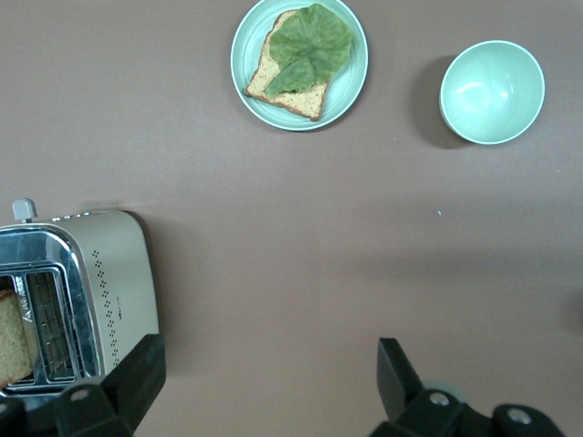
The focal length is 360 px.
<question>Quick one: the surface at (x=64, y=259) nearer the lens than the surface at (x=458, y=36)?</question>
<answer>yes</answer>
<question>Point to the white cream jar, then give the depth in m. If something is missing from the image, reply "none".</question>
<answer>none</answer>
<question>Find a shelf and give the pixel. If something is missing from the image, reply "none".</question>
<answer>none</answer>
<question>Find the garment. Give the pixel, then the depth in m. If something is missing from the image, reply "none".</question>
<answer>none</answer>
<question>Has the toaster got more than 0.2 metres of space between it and the camera? If something is missing from the image, reply "none".</question>
<answer>yes</answer>
